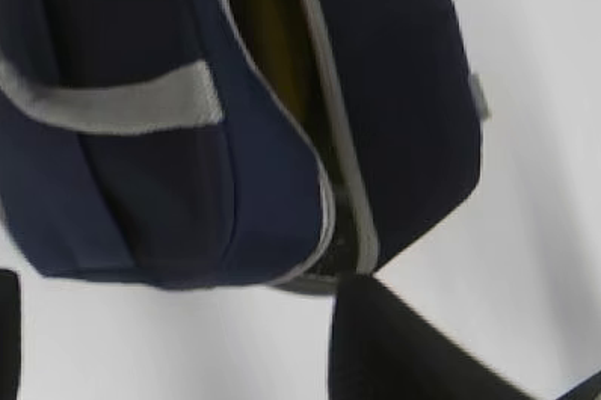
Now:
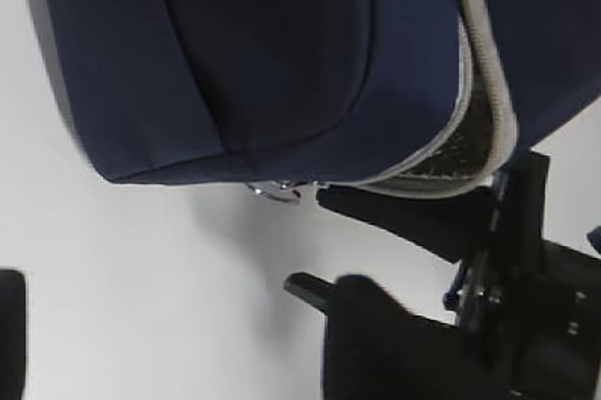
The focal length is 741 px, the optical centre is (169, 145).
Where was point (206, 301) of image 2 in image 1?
[136, 368]
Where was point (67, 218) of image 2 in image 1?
hidden
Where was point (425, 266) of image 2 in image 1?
hidden
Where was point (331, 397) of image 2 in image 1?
on the gripper
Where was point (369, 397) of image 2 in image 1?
on the gripper
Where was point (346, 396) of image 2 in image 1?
on the gripper
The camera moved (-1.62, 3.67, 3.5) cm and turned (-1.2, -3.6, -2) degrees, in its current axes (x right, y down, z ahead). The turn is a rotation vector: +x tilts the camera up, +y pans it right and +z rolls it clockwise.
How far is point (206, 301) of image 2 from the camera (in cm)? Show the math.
In image 1: (136, 368)
Lens distortion: small
Corrected for the turn = (136, 368) rotated by (1.2, 3.6, 2) degrees = (175, 350)
Disparity in y = 350 − 301 = 49 px
Pixels from centre = 350 − 145 = 205 px
Depth = (focal length × move down − pixels from centre × move ahead) / disparity = (741 × 3.67 − 205 × 3.5) / 49 = (2719.47 − 717.5) / 49 = 2001.97 / 49 = 40.9 cm
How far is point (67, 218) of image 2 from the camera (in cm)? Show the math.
In image 1: hidden, so can't triangulate
Depth by eye ≈ 37.8 cm
